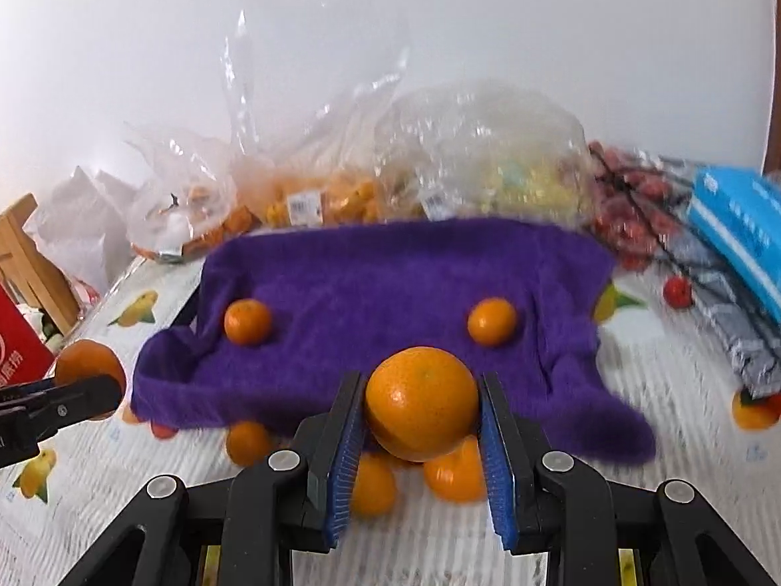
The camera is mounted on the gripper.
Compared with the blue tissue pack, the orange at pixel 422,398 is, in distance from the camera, closer.
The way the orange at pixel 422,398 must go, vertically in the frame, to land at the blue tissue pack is up.
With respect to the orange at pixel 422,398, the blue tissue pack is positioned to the right in the frame.
